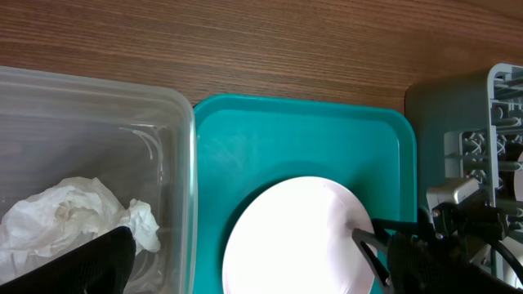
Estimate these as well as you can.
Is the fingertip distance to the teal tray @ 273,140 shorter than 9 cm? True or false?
false
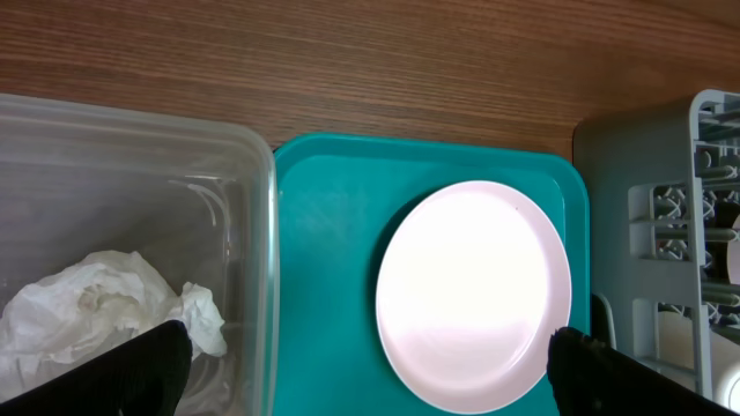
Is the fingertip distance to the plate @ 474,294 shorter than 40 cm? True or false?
true
